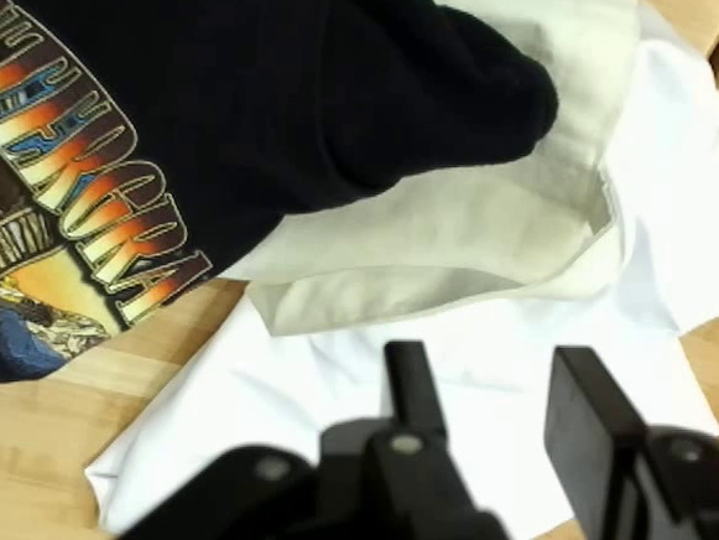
[request] Tell me which of the spot at pixel (718, 292) and the spot at pixel (371, 245) sits nearer to the lens.
[reply] the spot at pixel (371, 245)
[request] Camera-to-spot at pixel (277, 82) range? No need to be exact.
[reply] approximately 0.32 m
[request] When you look at this photo, can you tell me which of the two, the spot at pixel (74, 441) or the spot at pixel (625, 60), is positioned farther away from the camera that took it?
[reply] the spot at pixel (74, 441)
[request] What's the z-distance of the spot at pixel (156, 415) from the camera? No need to be exact.
[reply] approximately 0.49 m
[request] what's the real distance the spot at pixel (718, 292) to the spot at pixel (74, 441)
No need to be exact.
[reply] approximately 0.38 m
[request] I'd like the distance from the camera to the spot at pixel (376, 114). No need to be exact.
[reply] approximately 0.34 m
